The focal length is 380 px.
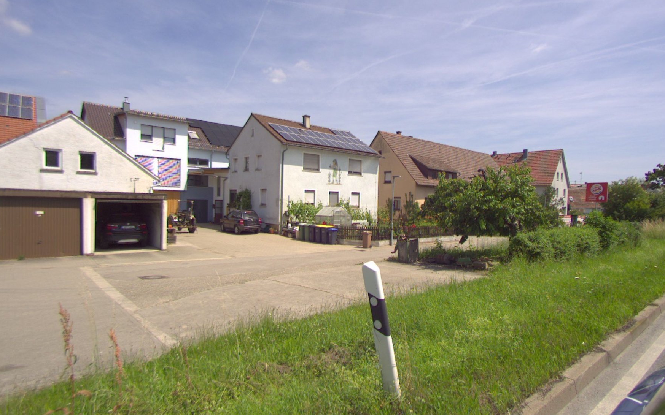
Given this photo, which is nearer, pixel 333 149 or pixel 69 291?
pixel 69 291

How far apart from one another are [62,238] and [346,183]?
21348mm

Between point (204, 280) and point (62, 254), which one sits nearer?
point (204, 280)

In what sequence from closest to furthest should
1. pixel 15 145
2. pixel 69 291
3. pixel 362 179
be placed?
pixel 69 291 < pixel 15 145 < pixel 362 179

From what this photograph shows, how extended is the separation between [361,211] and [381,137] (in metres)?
12.0

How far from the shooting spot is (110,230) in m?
16.6

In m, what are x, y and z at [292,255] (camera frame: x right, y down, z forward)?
(-1.83, 2.13, 17.26)

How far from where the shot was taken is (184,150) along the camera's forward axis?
34903 millimetres

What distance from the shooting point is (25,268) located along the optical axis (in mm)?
12368

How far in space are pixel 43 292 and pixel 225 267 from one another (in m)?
5.49

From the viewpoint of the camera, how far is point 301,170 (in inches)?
1151

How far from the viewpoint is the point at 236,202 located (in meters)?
32.7

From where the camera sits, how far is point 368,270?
42.7 ft

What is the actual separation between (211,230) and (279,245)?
10545 mm

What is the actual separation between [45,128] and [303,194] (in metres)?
16.2

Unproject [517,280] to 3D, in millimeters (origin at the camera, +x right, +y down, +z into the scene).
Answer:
(4192, 1594, 8521)

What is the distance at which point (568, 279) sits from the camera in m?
7.03

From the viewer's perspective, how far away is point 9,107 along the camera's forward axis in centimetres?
3020

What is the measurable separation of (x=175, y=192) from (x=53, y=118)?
52.8 feet

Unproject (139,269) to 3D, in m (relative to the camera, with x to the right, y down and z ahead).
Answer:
(-6.49, 2.02, 12.73)

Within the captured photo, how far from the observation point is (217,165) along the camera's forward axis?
37.5 metres

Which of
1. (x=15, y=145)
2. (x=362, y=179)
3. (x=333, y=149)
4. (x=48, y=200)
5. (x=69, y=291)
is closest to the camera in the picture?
(x=69, y=291)
